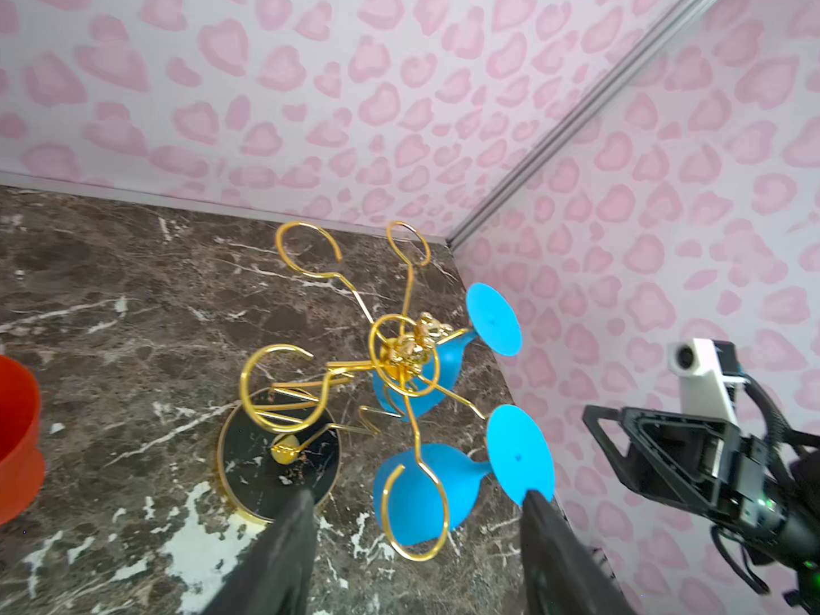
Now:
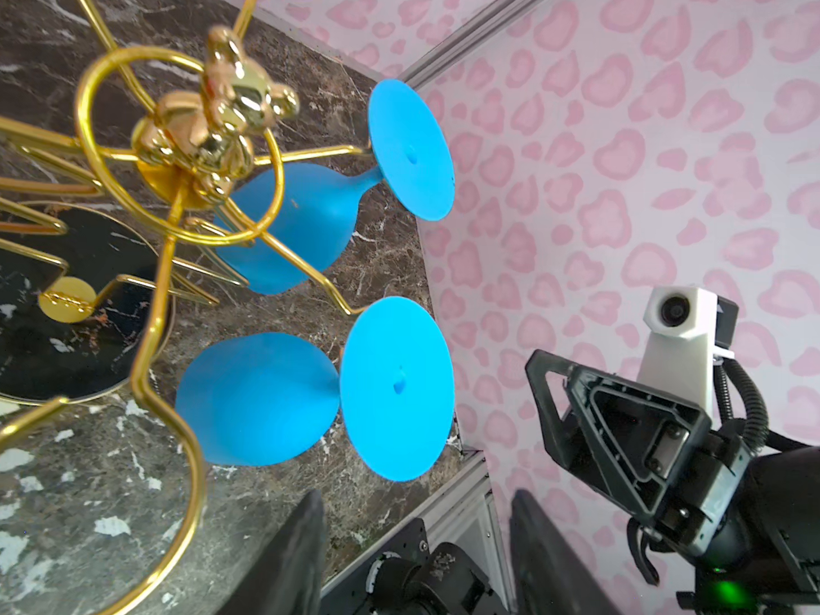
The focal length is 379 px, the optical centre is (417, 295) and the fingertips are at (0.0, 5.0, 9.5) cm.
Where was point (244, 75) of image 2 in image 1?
[432, 324]
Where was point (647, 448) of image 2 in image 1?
[696, 458]
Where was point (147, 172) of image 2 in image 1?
[388, 368]
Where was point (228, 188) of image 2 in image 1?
[420, 368]
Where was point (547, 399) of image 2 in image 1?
[606, 440]
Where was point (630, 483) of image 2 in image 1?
[690, 485]
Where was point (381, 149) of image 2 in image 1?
[475, 322]
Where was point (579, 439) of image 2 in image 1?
[642, 463]
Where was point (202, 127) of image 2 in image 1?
[413, 346]
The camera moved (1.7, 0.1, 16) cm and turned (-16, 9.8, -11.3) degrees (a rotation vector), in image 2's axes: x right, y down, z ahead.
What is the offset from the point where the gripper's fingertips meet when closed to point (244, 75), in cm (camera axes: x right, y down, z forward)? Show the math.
Match in image 1: (432, 324)
Lens distortion: small, but non-square pixels can throw off triangulation
Depth by eye ≈ 11.1 cm
Right of the camera ≈ -5.0 cm
Down from the camera ≈ -6.0 cm
From the fingertips = (right, down, depth) − fingertips = (-5.0, -6.0, 11.1) − (0.0, 5.0, 9.5) = (-5.0, -11.0, 1.6) cm
Between the fingers? no
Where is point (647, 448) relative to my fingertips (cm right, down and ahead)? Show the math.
Match in image 1: (696, 458)
Lens distortion: small
Without the rotation = (696, 458) rotated by (16, -9.8, 11.3) degrees = (568, 371)
Disparity in x = 568 − 647 = -79 px
Pixels from centre = 568 − 417 = 151 px
Depth = (focal length × move right − pixels from centre × move ahead) / disparity = (379 × 1.7 − 151 × 16) / (-79) = (644.3 − 2416) / (-79) = -1771.7 / (-79) = 22.4 cm
Right of the camera ≈ 13.6 cm
Down from the camera ≈ 8.6 cm
From the fingertips = (right, down, depth) − fingertips = (13.6, 8.6, 22.4) − (0.0, 5.0, 9.5) = (13.6, 3.6, 12.9) cm
Between the fingers? no
